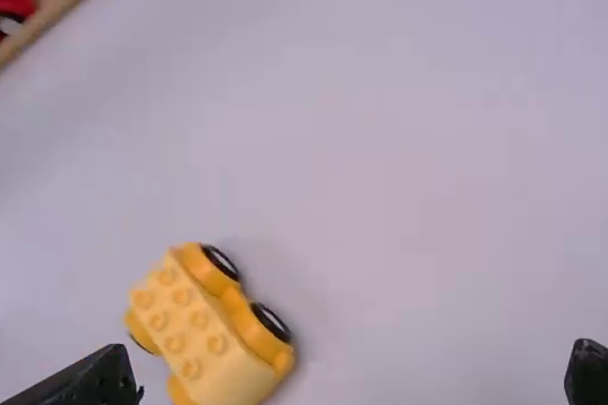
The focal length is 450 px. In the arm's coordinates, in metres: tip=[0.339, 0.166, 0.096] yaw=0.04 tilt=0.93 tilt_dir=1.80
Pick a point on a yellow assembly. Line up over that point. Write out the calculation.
Yellow assembly: pixel (227, 349)
Going straight down, the gripper lands at: (423, 394)
Gap right in the picture ≈ -0.084 m
Gap up in the picture ≈ 0.019 m
Picture right, in the arm's axes = (cos(yaw), sin(yaw)) = (cos(0.04), sin(0.04)) = (0.999, 0.040)
Picture up, in the arm's axes = (-sin(yaw), cos(yaw)) = (-0.040, 0.999)
Move = gap right × picture right + gap up × picture up = -0.084 × (0.999, 0.040) + 0.019 × (-0.040, 0.999) = (-0.085, 0.016) m
New position = tip + move = (0.339, 0.166) + (-0.085, 0.016) = (0.254, 0.182) m
Length of the move = √((-0.085)² + 0.016²) = 0.086 m
Lined up already (within 0.02 m)? 0.086 ≥ 0.02, so no
